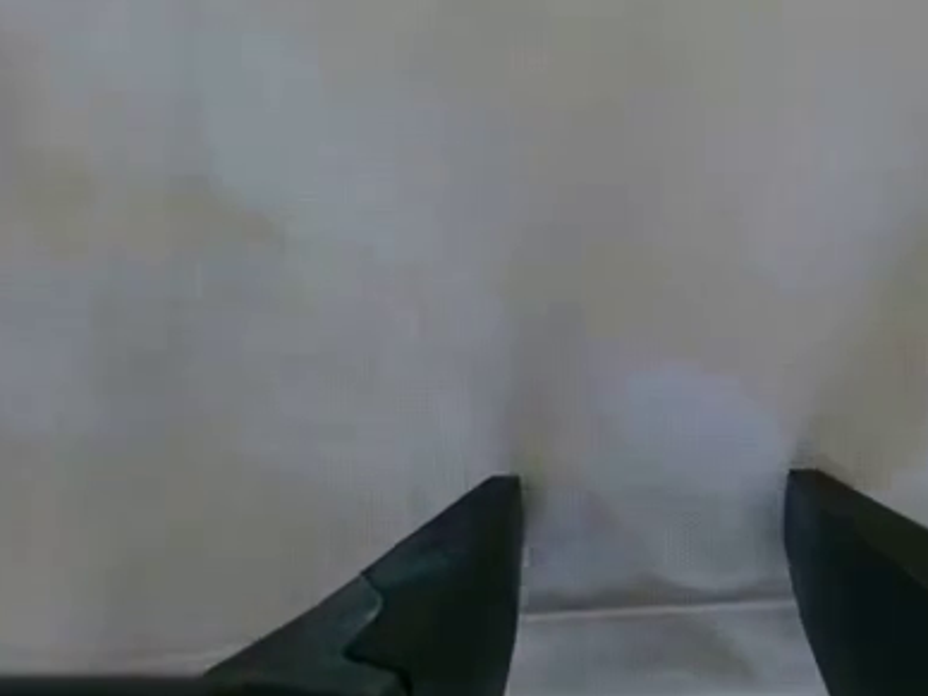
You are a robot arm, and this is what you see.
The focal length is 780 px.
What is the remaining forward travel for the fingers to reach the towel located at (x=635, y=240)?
The approach depth from the fingertips to the towel located at (x=635, y=240) is about 0.012 m.
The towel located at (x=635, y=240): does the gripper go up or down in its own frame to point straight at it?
In the gripper's frame, the vertical direction toward the towel located at (x=635, y=240) is up.
